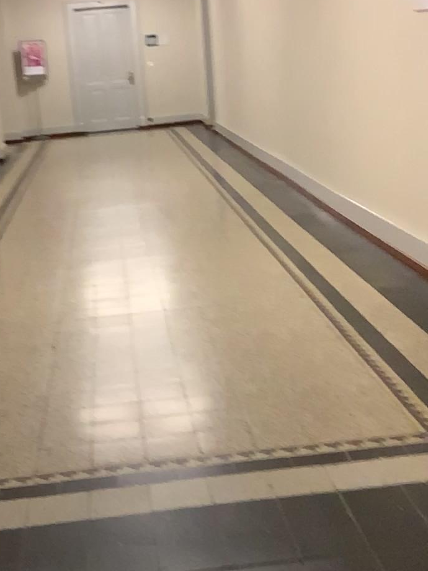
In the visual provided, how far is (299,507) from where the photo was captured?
10.5ft

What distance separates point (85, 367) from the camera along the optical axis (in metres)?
4.62

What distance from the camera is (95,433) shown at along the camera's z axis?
3878 mm

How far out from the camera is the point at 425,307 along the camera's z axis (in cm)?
505

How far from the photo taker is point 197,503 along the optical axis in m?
3.25

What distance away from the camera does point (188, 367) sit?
14.8 ft
